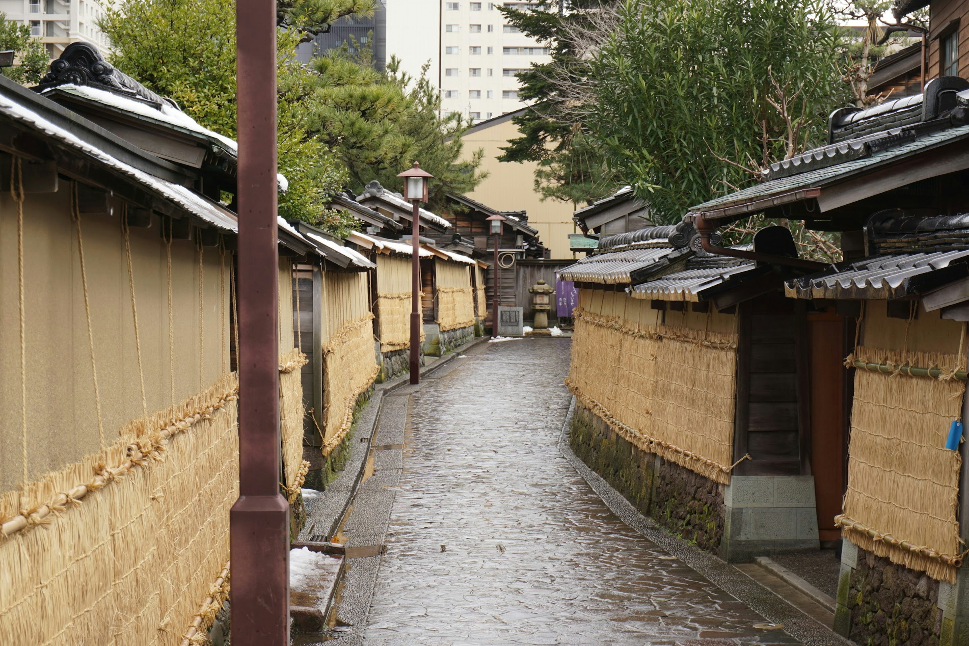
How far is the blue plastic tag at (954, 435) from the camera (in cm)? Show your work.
Opposite edges: (958, 420), (950, 450)
Physical size ~ 20.4 cm
Apparent size = sqrt((958 - 950)**2 + (450 - 420)**2) = 31 px
Focal length ~ 970 px
Distance from the camera = focal length * physical size / apparent size = 970 * 20.4 / 31 = 638.3 cm
